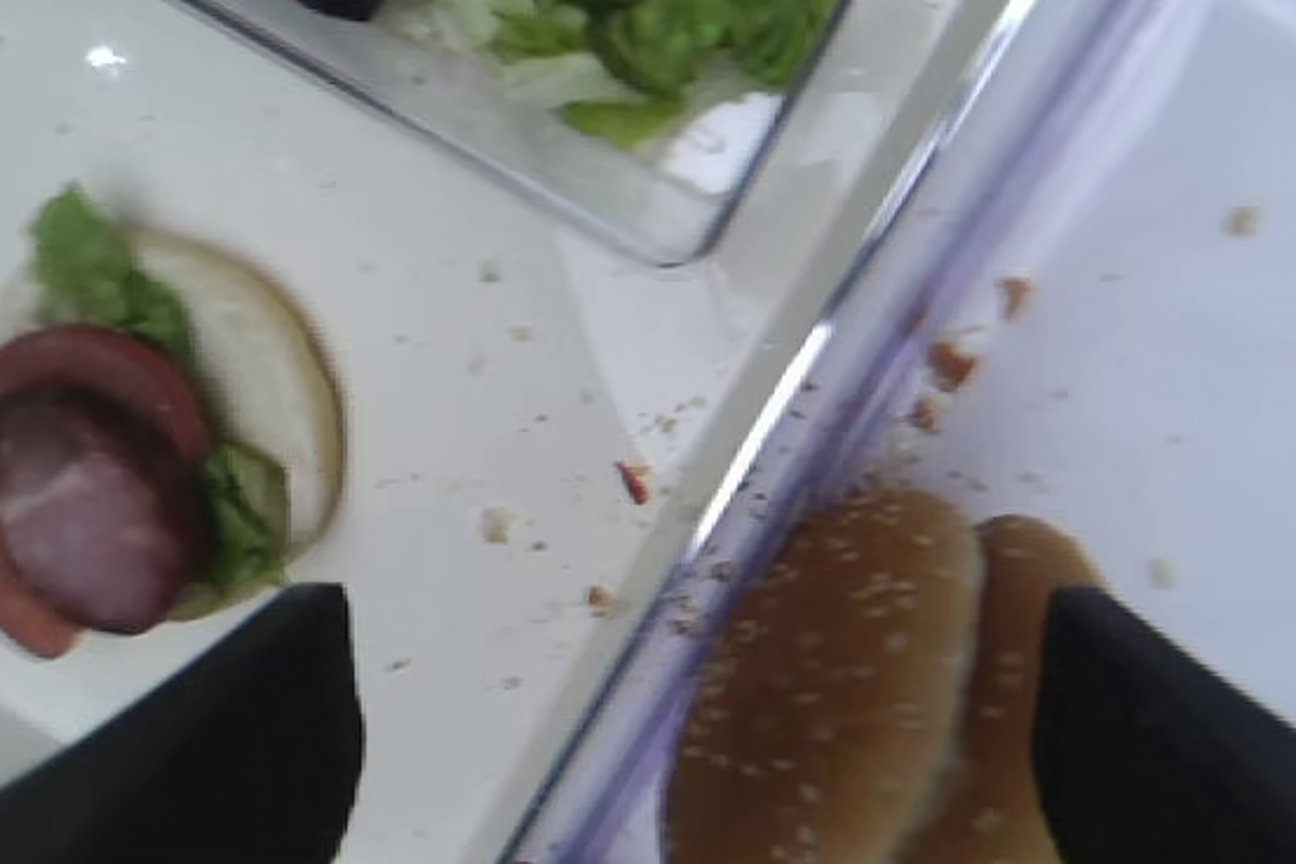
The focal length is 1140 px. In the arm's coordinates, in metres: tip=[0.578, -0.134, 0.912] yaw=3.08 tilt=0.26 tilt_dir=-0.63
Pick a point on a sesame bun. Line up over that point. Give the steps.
Sesame bun: pixel (815, 745)
Spot straight below the gripper: (831, 368)
Error right in the image ≈ 0.007 m
Error up in the image ≈ -0.043 m
Image right, in the arm's axes = (cos(yaw), sin(yaw)) = (cos(3.08), sin(3.08)) = (-0.998, 0.062)
Image up, in the arm's axes = (-sin(yaw), cos(yaw)) = (-0.062, -0.998)
Move = error right × image right + error up × image up = 0.007 × (-0.998, 0.062) + (-0.043) × (-0.062, -0.998) = (-0.004, 0.043) m
New position = tip + move = (0.578, -0.134) + (-0.004, 0.043) = (0.574, -0.091) m
Length of the move = √((-0.004)² + 0.043²) = 0.043 m
Lined up to begin with (within 0.02 m)? 0.043 ≥ 0.02, so no
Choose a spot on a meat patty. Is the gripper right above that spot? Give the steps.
Meat patty: pixel (99, 505)
Spot straight below the gripper: (831, 368)
Error right in the image ≈ -0.149 m
Error up in the image ≈ -0.028 m
Image right, in the arm's axes = (cos(yaw), sin(yaw)) = (cos(3.08), sin(3.08)) = (-0.998, 0.062)
Image up, in the arm's axes = (-sin(yaw), cos(yaw)) = (-0.062, -0.998)
Move = error right × image right + error up × image up = -0.149 × (-0.998, 0.062) + (-0.028) × (-0.062, -0.998) = (0.150, 0.019) m
New position = tip + move = (0.578, -0.134) + (0.150, 0.019) = (0.728, -0.115) m
Length of the move = √(0.150² + 0.019²) = 0.151 m
Lined up (within 0.02 m)? 0.151 ≥ 0.02, so no
